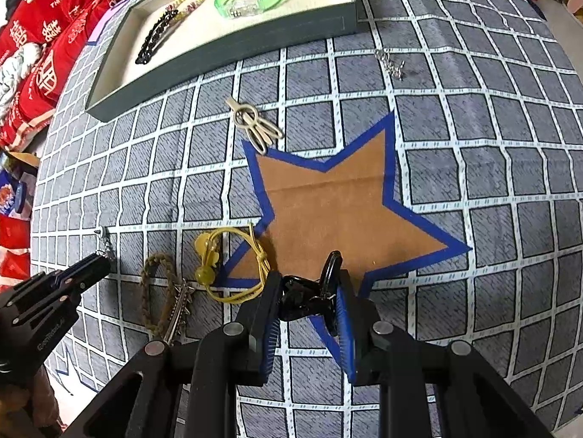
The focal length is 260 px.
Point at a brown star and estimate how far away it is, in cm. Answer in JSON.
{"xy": [334, 204], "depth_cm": 16.0}
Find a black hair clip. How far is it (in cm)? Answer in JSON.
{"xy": [309, 298], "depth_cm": 11.7}
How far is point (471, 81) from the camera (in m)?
0.153
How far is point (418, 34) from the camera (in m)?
0.169
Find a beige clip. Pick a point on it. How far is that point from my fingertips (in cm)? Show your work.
Where the fingertips would meet: pixel (308, 285), depth ~ 12.9 cm
Beige clip: pixel (253, 125), depth ~ 17.7 cm
Ahead = object depth - fingertip depth = 17.7 - 12.9 = 4.8 cm
Right of the fingertips ~ -3.8 cm
Down from the fingertips ~ -9.9 cm
Distance = sqrt(ahead**2 + right**2 + down**2) = sqrt(4.8**2 + (-3.8)**2 + (-9.9)**2) = 11.6 cm
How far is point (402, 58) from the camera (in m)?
0.168
